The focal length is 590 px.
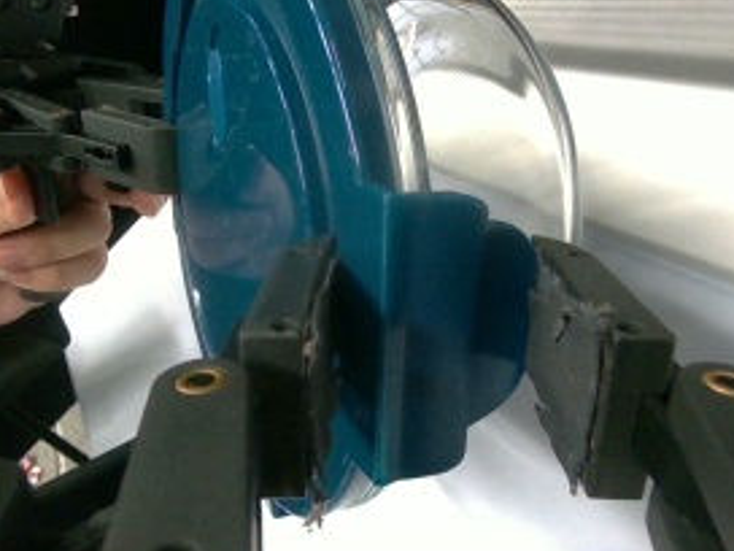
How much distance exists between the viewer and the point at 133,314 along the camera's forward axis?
18.05 inches

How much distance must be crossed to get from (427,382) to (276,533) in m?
0.200

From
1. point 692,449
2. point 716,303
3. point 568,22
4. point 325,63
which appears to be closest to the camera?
point 692,449

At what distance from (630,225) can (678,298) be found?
0.110 ft

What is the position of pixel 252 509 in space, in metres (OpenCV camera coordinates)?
(-0.010, 0.020, 0.051)

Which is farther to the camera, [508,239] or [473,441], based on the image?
[473,441]

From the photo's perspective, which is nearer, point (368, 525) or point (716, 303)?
point (716, 303)

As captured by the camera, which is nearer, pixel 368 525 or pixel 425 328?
pixel 425 328

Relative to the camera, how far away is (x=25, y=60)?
0.778 feet

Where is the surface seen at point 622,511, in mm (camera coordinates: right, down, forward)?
(80, 74, 185)

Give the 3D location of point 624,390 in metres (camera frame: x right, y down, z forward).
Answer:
(0.032, 0.014, 0.072)

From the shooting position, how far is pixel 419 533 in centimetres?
22.1

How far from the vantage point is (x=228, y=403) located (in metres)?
0.064

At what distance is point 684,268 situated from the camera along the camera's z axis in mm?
214

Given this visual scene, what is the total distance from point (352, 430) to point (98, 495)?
4.1cm

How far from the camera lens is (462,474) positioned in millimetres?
224

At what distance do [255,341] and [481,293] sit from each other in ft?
0.145

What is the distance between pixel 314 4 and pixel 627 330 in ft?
0.211

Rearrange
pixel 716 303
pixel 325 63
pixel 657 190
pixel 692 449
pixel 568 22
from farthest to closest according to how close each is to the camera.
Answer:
pixel 568 22 → pixel 657 190 → pixel 716 303 → pixel 325 63 → pixel 692 449

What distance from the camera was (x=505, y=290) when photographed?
99 millimetres

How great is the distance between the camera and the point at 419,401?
9.1 cm

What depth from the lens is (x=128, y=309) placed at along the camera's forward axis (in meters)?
0.470
